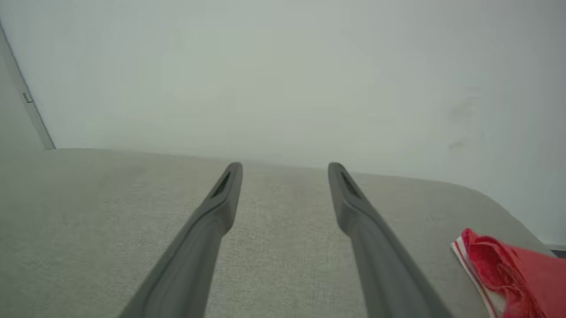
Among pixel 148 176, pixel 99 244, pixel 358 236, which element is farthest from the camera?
pixel 148 176

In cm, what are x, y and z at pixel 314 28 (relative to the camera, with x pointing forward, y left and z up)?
(50.1, -7.6, 29.5)

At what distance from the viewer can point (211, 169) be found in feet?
1.470

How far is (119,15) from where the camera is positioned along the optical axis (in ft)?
1.887

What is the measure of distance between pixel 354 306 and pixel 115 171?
1.596 ft

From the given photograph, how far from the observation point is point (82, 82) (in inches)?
27.10

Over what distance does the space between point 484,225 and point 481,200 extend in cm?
9.1

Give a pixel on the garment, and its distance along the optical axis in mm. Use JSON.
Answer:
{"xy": [508, 278], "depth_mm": 194}

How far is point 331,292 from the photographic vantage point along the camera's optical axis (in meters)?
0.218

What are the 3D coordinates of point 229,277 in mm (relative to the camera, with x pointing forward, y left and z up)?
(229, 56, -130)

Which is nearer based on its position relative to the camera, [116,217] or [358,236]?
[358,236]

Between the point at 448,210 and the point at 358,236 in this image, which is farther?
the point at 448,210

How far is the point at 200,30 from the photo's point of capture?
551 mm

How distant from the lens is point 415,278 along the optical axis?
0.058 meters

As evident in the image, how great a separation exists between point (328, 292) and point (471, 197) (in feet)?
1.165

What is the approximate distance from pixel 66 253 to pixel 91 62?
0.661m

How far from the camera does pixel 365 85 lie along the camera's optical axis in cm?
53.2

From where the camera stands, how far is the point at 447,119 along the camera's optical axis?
0.524 metres
